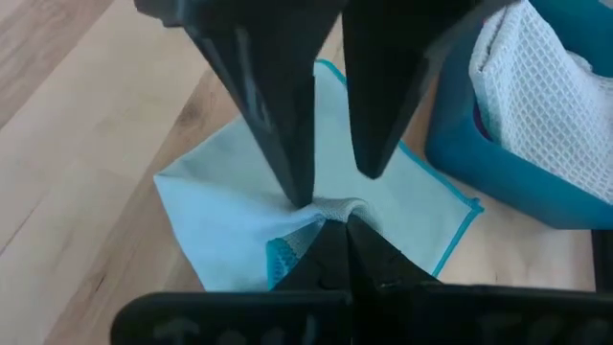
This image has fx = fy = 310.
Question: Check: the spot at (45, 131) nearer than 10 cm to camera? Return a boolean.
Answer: false

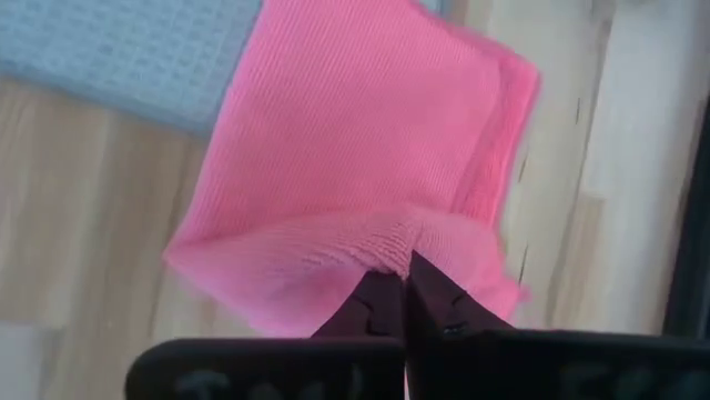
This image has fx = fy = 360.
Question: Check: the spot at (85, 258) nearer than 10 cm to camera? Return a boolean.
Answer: false

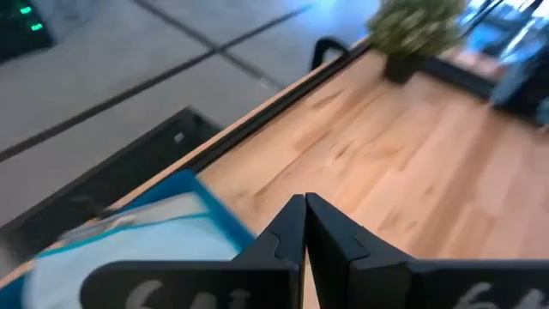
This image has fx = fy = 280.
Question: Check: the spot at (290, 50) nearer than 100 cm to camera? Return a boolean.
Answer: false

